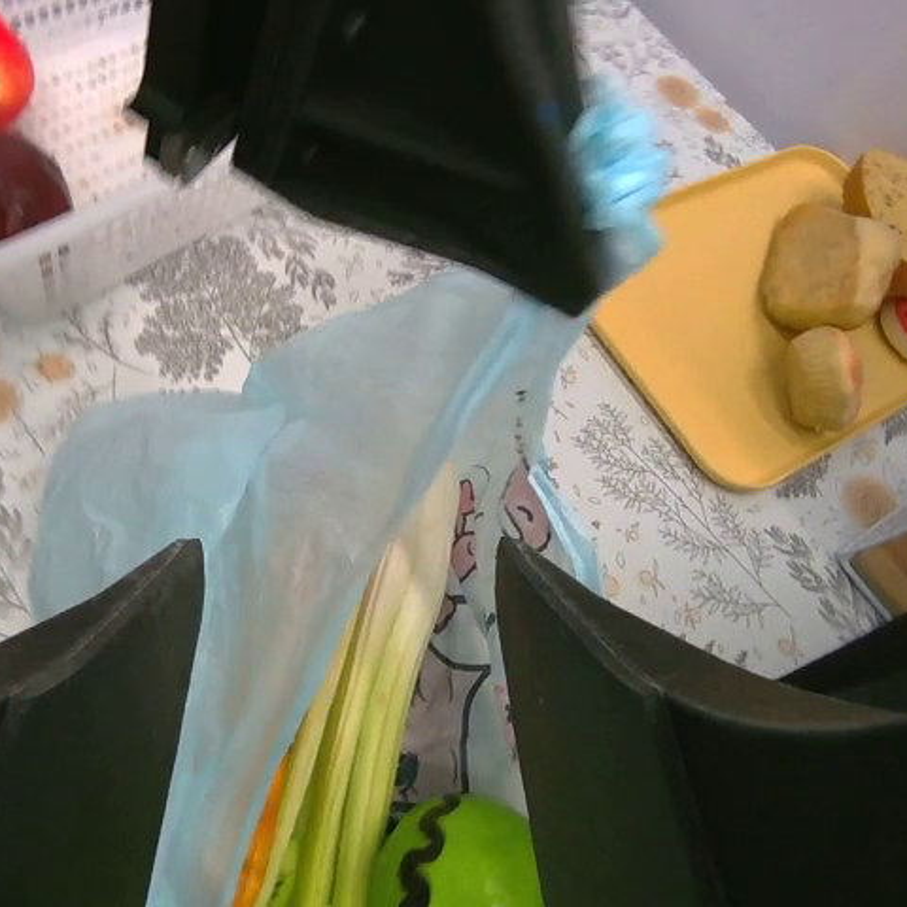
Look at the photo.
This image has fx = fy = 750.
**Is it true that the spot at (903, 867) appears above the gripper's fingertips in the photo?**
no

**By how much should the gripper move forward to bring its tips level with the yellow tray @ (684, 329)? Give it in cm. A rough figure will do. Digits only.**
32

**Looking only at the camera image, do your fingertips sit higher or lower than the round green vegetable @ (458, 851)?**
higher

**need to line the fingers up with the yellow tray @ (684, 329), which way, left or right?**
right

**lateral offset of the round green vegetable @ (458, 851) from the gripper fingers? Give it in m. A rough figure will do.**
right 0.04

